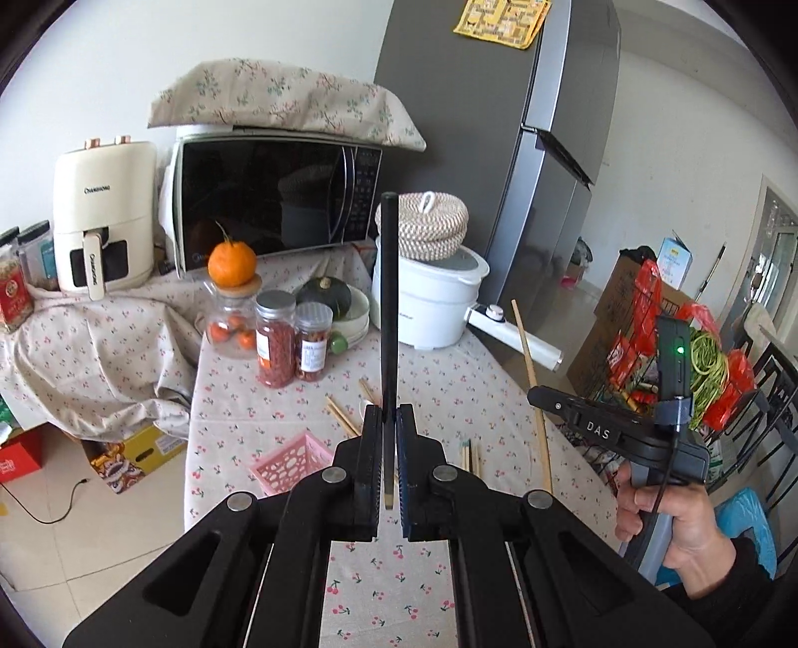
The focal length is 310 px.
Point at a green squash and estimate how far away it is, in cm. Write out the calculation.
Pixel: (328, 291)
Opposite edges: (303, 285), (350, 305)
Size in the image = sqrt((350 - 303)**2 + (305 - 285)**2) = 51 px
Actual size ~ 9.6 cm
Distance from the camera = focal length * actual size / size in the image = 310 * 9.6 / 51 = 58.4 cm
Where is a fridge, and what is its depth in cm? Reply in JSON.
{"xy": [513, 127], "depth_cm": 55.3}
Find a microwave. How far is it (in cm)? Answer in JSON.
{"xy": [278, 192], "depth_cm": 52.9}
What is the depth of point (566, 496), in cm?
37.1
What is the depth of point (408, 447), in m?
0.10
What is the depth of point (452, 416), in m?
0.49
